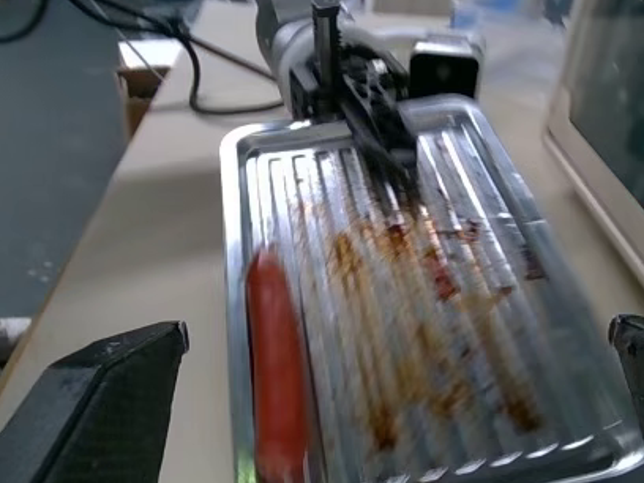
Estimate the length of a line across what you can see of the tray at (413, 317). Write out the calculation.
Actual size ≈ 16.3 cm
Edges: (229, 352), (577, 286)
Size in the image = √((577 - 229)² + (352 - 286)²) = 354 px
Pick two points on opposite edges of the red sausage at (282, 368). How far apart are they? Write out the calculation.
Actual size ≈ 2.0 cm
Edges: (252, 370), (302, 367)
Size in the image = √((302 - 252)² + (370 - 367)²) = 50 px
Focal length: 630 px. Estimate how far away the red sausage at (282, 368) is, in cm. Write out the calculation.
Distance from the camera = focal length × actual size / size in the image = 630 × 2.0 / 50 = 25.2 cm
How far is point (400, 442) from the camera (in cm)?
24.7
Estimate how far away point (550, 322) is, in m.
0.286
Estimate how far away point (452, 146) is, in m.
0.367
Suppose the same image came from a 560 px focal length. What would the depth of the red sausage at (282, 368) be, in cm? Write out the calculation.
Distance from the camera = focal length × actual size / size in the image = 560 × 2.0 / 50 = 22.4 cm
